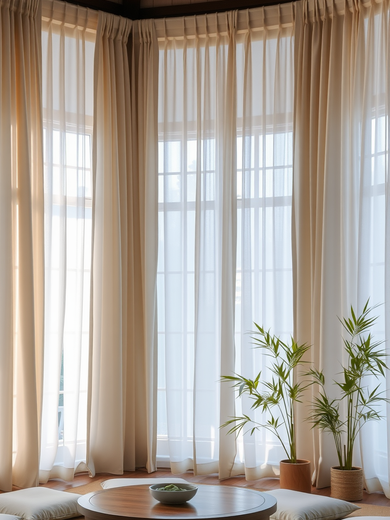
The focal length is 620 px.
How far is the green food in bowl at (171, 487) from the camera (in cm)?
295.5
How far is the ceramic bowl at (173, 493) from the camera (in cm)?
290.0
